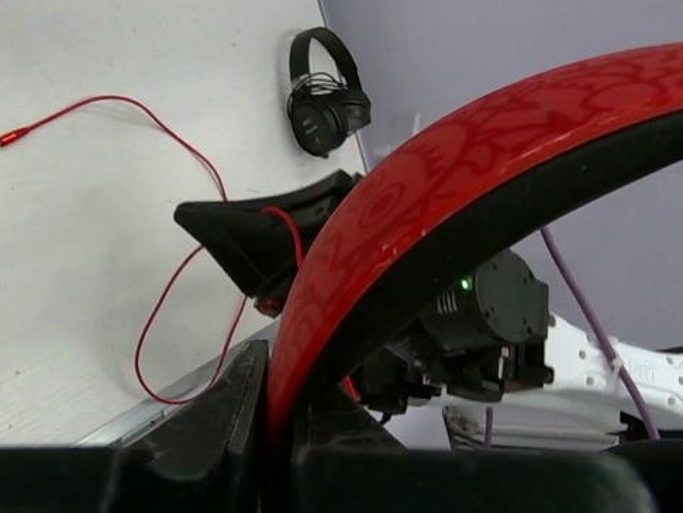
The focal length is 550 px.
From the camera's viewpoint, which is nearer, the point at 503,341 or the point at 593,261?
the point at 503,341

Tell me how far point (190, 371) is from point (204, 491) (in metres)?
0.480

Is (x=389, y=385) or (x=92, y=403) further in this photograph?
(x=389, y=385)

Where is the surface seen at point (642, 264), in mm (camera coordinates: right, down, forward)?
(375, 11, 709)

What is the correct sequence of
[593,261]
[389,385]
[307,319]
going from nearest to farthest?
[307,319] → [389,385] → [593,261]

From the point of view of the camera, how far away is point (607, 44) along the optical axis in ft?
2.180

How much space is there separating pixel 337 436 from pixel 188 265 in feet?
1.531

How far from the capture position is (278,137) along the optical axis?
25.79 inches

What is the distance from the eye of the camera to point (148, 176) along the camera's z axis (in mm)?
500

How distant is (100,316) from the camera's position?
44.2cm

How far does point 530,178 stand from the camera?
0.079 m

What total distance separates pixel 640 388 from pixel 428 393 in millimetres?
184

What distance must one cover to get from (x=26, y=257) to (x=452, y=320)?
1.026 ft

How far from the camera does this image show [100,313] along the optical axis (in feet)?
1.453

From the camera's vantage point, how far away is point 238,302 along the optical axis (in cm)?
56.9

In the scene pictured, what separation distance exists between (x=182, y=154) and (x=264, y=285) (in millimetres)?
216

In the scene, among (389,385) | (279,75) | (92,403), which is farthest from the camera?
(279,75)

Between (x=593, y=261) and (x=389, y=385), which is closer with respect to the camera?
(x=389, y=385)

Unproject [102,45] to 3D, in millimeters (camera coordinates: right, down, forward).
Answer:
(-209, -184, 479)

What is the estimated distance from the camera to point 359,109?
2.210ft

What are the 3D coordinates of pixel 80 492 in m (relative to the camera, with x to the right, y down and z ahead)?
(-0.016, 0.015, 0.033)

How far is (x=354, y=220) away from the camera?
0.095 metres

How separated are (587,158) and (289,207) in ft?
0.978
